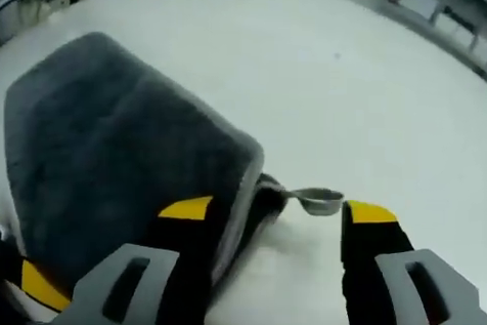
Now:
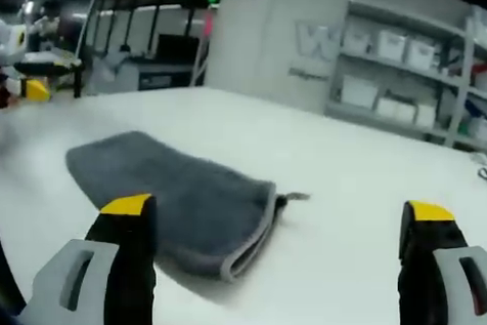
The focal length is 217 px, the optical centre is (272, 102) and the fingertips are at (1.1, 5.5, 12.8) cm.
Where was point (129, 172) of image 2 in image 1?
[53, 109]
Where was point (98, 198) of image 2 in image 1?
[14, 159]
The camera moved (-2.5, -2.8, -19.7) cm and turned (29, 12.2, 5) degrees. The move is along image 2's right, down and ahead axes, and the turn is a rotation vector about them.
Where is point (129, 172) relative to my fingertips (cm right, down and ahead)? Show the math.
Match in image 1: (53, 109)
Lens distortion: too large to triangulate
Estimated depth: about 24.7 cm
Right of the camera: about -20.2 cm
Down from the camera: about 9.9 cm
From the fingertips = (right, down, depth) - fingertips = (-20.2, 9.9, 24.7) - (1.1, 5.5, 12.8) = (-21.3, 4.4, 11.9) cm
Would closing now pinch that exact spot? no
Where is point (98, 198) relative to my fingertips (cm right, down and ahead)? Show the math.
Match in image 1: (14, 159)
Lens distortion: too large to triangulate
Estimated depth: about 18.3 cm
Right of the camera: about -21.3 cm
Down from the camera: about 11.7 cm
From the fingertips = (right, down, depth) - fingertips = (-21.3, 11.7, 18.3) - (1.1, 5.5, 12.8) = (-22.4, 6.2, 5.5) cm
Would closing now pinch that exact spot? no
